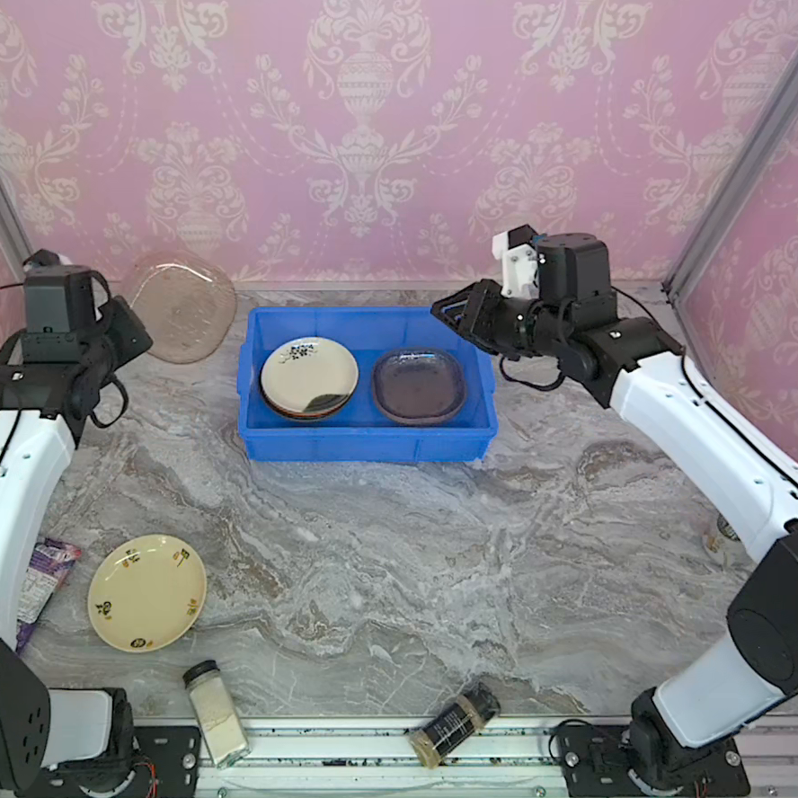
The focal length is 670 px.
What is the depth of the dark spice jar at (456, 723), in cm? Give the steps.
Edges: (418, 756), (495, 690)
Real size ~ 11.3 cm
Apparent size = sqrt((495 - 418)**2 + (756 - 690)**2) = 101 px
Depth = focal length * real size / apparent size = 670 * 11.3 / 101 = 75.0 cm
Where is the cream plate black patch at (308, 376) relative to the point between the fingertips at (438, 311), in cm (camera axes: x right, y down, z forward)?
-16.7, 9.0, 23.1
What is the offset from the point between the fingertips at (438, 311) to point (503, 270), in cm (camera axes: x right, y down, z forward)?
6.0, -4.1, -7.6
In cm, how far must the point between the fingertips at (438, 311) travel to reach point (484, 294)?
11.2
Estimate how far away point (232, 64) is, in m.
0.943
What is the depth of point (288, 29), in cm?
90.8
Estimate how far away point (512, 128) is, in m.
1.016
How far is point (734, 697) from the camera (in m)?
0.552
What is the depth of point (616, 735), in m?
0.763
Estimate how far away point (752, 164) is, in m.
1.026
